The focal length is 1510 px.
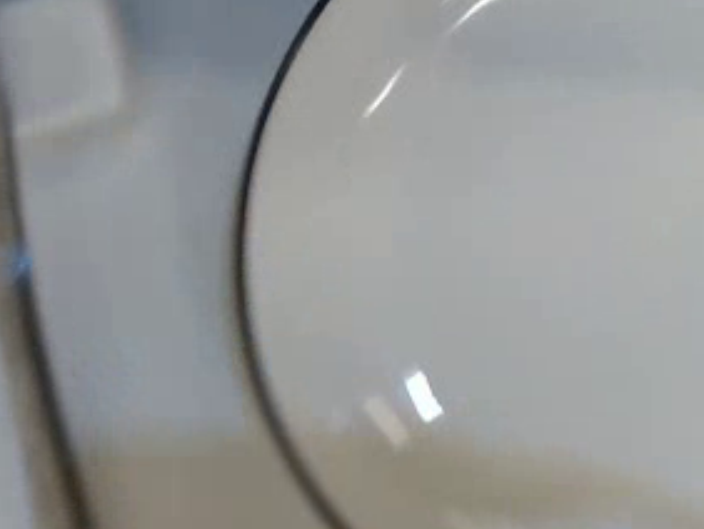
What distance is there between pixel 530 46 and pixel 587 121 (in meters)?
0.021

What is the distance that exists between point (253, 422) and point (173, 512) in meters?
0.029

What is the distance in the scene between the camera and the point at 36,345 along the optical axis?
1.180 ft

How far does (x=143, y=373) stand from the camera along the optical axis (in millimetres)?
356

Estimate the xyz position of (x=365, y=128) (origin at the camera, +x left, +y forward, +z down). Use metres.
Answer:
(-0.003, 0.339, -0.030)

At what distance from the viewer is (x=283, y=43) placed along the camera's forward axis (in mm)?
356

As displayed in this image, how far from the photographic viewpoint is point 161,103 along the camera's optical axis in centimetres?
35.9

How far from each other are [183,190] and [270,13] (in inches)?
1.80

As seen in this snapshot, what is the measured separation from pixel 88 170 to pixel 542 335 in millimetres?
114

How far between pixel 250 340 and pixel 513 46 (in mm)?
87

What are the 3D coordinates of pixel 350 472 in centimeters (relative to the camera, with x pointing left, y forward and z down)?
(0.0, 33.6, 4.6)

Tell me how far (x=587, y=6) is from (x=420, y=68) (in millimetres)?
38

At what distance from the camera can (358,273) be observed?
341 mm

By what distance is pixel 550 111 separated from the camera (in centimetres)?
34.4

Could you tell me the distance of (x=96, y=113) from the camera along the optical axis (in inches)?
13.63

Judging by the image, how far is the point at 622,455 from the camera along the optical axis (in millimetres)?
341

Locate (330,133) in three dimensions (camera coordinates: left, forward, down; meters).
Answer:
(0.005, 0.335, -0.029)

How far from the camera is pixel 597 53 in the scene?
342 mm
